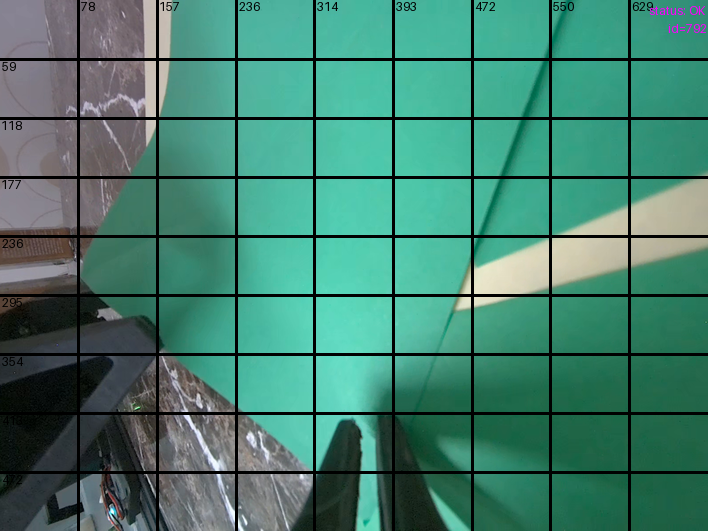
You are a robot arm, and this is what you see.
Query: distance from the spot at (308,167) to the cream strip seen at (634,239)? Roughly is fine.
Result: 9cm
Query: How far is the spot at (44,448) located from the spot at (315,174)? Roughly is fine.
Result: 11cm
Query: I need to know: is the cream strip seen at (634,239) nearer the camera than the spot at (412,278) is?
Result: yes
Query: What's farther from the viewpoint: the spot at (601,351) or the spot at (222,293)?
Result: the spot at (222,293)
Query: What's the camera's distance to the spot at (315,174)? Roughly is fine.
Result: 10cm
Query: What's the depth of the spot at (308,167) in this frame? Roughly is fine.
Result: 10cm
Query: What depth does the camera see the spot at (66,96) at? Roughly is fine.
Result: 34cm
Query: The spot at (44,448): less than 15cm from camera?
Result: yes
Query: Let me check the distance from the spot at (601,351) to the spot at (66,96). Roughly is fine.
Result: 50cm
